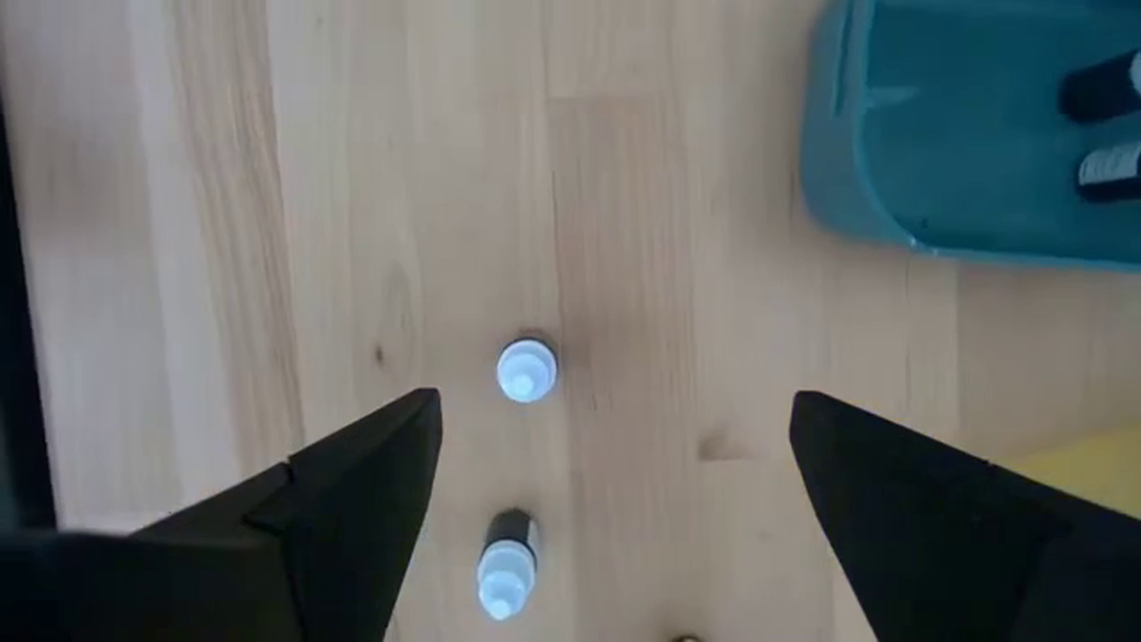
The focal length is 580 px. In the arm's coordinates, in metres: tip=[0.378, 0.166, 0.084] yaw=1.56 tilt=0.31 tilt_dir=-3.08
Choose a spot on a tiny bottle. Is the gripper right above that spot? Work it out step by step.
Tiny bottle: at (1099, 97)
Where the gripper would land: (605, 355)
Gap right in the image ≈ 0.155 m
Gap up in the image ≈ 0.085 m
Image right, in the arm's axes = (cos(yaw), sin(yaw)) = (cos(1.56), sin(1.56)) = (0.011, 1.000)
Image up, in the arm's axes = (-sin(yaw), cos(yaw)) = (-1.000, 0.011)
Move = gap right × image right + gap up × image up = 0.155 × (0.011, 1.000) + 0.085 × (-1.000, 0.011) = (-0.083, 0.156) m
New position = tip + move = (0.378, 0.166) + (-0.083, 0.156) = (0.295, 0.322) m
Distance to move = √((-0.083)² + 0.156²) = 0.177 m
Lined up (within 0.02 m)? 0.177 ≥ 0.02, so no
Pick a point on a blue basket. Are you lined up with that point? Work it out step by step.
Blue basket: at (945, 152)
Where the gripper would land: (605, 355)
Gap right in the image ≈ 0.116 m
Gap up in the image ≈ 0.071 m
Image right, in the arm's axes = (cos(yaw), sin(yaw)) = (cos(1.56), sin(1.56)) = (0.011, 1.000)
Image up, in the arm's axes = (-sin(yaw), cos(yaw)) = (-1.000, 0.011)
Move = gap right × image right + gap up × image up = 0.116 × (0.011, 1.000) + 0.071 × (-1.000, 0.011) = (-0.070, 0.117) m
New position = tip + move = (0.378, 0.166) + (-0.070, 0.117) = (0.308, 0.283) m
Distance to move = √((-0.070)² + 0.117²) = 0.136 m
Lined up (within 0.02 m)? 0.136 ≥ 0.02, so no
